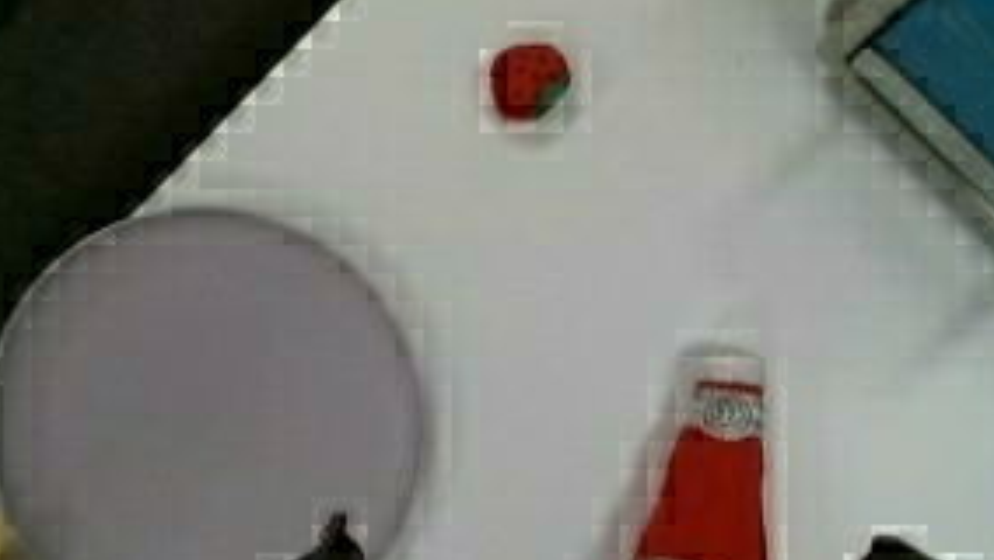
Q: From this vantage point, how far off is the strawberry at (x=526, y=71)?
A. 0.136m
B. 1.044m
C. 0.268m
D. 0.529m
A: D
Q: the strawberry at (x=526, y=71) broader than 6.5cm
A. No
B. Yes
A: A
